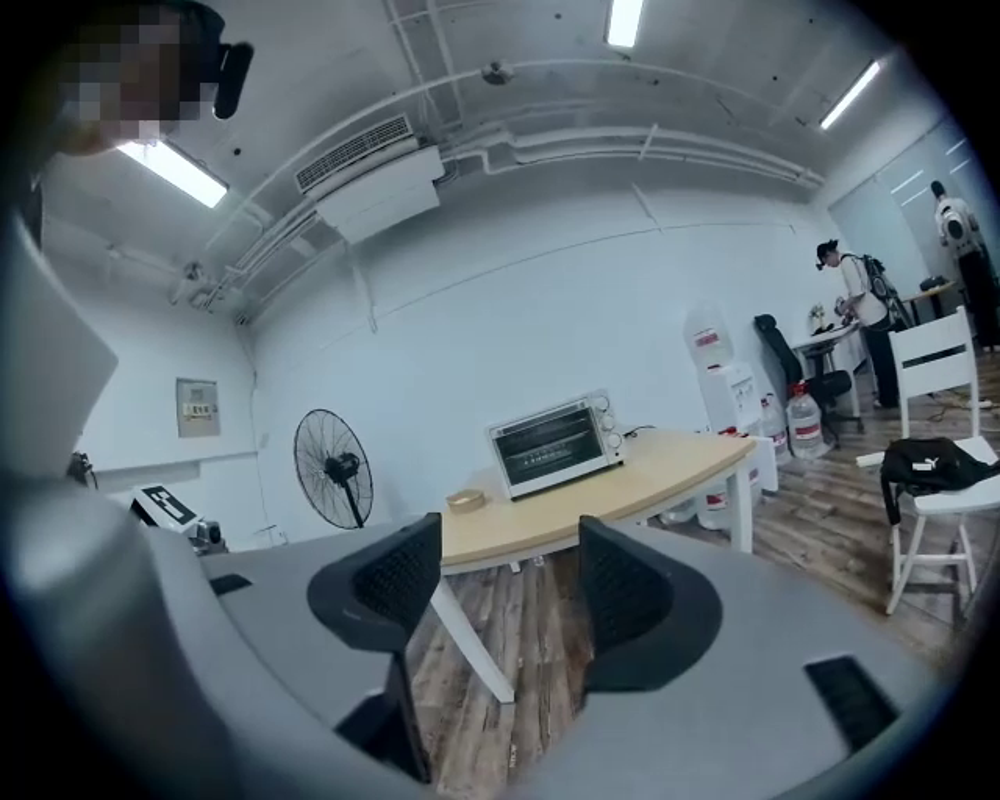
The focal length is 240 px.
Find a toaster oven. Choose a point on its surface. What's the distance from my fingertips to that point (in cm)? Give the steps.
Where the fingertips would meet: at (488, 511), depth ≈ 10.7 cm
Toaster oven: at (555, 446), depth ≈ 76.8 cm
Ahead = object depth - fingertip depth = 76.8 - 10.7 = 66.1 cm
Right of the fingertips ≈ 18.2 cm
Down from the fingertips ≈ 9.8 cm
Straight-line distance = sqrt(ahead^2 + right^2 + down^2) = sqrt(66.1^2 + 18.2^2 + 9.8^2) = 69.3 cm
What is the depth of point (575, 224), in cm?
169.0
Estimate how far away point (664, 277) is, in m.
1.588
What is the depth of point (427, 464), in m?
1.695
